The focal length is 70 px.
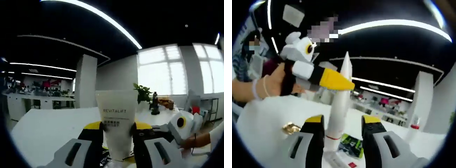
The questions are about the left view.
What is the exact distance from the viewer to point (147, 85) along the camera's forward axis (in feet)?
7.469

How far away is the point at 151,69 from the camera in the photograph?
2.199 meters

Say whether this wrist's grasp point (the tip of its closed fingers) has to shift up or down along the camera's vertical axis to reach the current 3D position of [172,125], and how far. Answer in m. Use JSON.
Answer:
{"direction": "down", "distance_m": 0.040}

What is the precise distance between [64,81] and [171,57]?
21.503ft

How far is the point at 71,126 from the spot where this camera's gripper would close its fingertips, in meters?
0.429

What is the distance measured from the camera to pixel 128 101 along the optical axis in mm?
86

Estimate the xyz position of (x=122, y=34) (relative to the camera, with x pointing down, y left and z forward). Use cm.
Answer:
(-168.6, -21.6, 187.1)

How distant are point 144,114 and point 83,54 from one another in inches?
118.92

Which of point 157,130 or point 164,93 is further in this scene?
point 164,93

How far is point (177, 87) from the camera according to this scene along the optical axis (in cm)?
162.4

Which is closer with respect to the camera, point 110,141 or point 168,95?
point 110,141

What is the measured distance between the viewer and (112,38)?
82.43 inches

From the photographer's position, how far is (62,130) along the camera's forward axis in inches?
11.59

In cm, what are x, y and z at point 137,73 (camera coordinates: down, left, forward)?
(-52.2, -78.5, 253.8)

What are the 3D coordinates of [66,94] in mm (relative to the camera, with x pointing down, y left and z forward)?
(417, 3217, 4036)

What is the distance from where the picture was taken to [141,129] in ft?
0.251

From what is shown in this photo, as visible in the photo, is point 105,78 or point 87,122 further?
point 105,78

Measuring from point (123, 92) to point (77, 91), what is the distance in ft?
9.512

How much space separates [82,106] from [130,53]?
111.18 inches

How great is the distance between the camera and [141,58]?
2461 millimetres

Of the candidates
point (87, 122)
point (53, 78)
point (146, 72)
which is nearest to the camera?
point (87, 122)

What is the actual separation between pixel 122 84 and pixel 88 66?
5.135ft

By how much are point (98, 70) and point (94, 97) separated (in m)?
1.885

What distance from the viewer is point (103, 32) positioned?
175.1 centimetres

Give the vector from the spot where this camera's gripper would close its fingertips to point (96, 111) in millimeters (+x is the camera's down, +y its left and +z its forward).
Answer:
(236, 240, 752)

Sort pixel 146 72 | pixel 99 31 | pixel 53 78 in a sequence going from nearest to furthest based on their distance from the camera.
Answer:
pixel 99 31 < pixel 146 72 < pixel 53 78

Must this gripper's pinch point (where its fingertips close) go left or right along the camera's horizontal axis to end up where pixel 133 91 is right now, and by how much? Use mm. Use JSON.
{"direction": "right", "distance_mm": 23}
